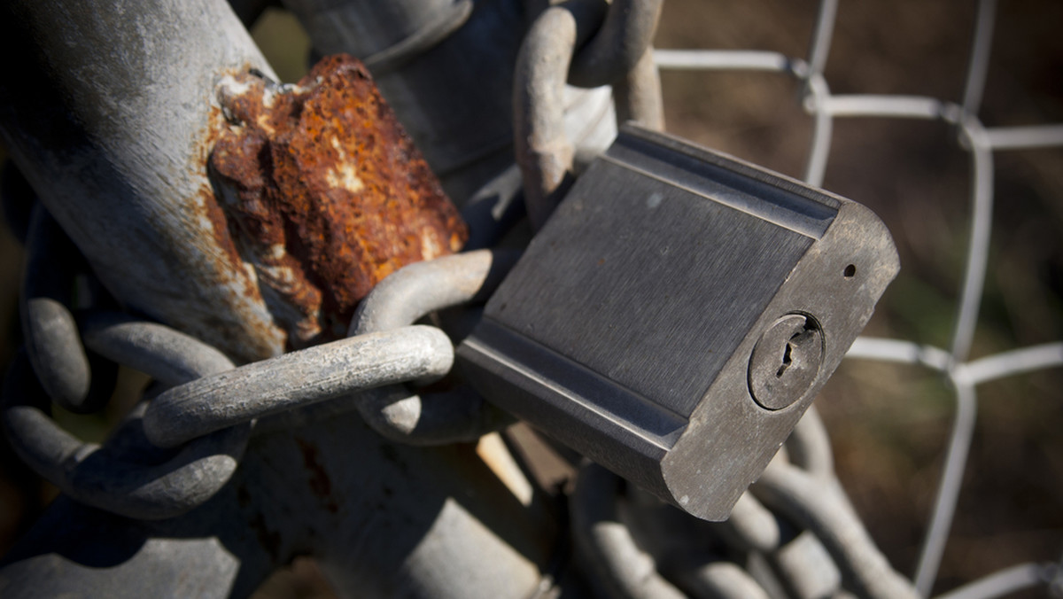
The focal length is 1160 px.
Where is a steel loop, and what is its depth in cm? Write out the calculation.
Pixel: (296, 381)
Opposite edges: (144, 422), (448, 340)
Apparent size = √((448 − 144)² + (422 − 340)²) = 315 px
True size ≈ 4.4 cm
Distance from the camera = focal length × true size / apparent size = 1160 × 4.4 / 315 = 16.2 cm
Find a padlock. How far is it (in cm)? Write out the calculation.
Pixel: (680, 317)
Opposite edges: (489, 400), (884, 228)
Apparent size = √((884 − 489)² + (400 − 228)²) = 431 px
True size ≈ 6.2 cm
Distance from the camera = focal length × true size / apparent size = 1160 × 6.2 / 431 = 16.7 cm
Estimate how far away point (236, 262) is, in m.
0.177
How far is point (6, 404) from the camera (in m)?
0.190
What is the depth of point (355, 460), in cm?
19.7
